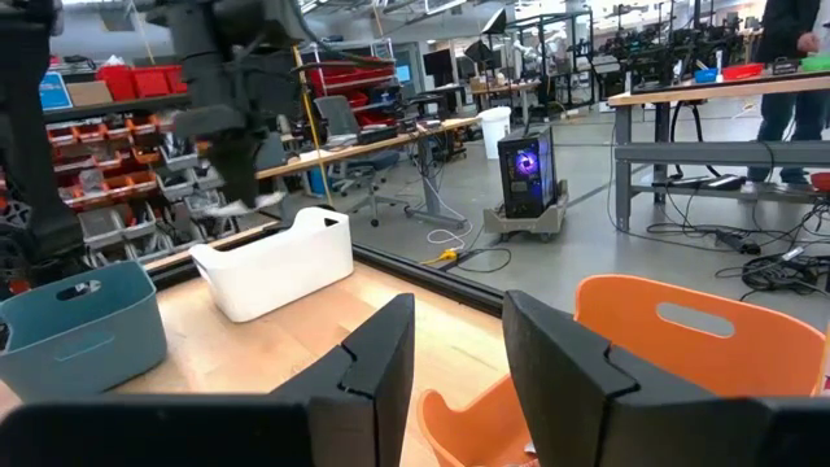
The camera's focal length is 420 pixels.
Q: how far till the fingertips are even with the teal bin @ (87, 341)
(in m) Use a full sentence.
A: The remaining forward travel before the fingers are even with the teal bin @ (87, 341) is 0.243 metres.
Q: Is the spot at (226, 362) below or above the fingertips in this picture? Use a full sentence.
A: The spot at (226, 362) appears below the fingertips in the picture.
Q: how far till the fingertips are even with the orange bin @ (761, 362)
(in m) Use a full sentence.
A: The remaining forward travel before the fingers are even with the orange bin @ (761, 362) is 0.113 metres.
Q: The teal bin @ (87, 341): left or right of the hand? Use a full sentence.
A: The teal bin @ (87, 341) lies to the gripper's left.
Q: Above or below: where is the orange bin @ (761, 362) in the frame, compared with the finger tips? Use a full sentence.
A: The orange bin @ (761, 362) appears below the finger tips in the frame.
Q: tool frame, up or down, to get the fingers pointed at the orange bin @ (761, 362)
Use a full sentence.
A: For pointing at the orange bin @ (761, 362), the required vertical shift in the gripper's frame is down.
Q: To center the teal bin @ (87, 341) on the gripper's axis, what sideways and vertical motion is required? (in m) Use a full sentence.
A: To line the gripper up with the teal bin @ (87, 341) in its own frame, it should move 0.329 metres to the left and 0.179 metres down.
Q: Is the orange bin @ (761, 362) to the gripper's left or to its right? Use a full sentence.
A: For alignment with the orange bin @ (761, 362), the direction of travel is right.
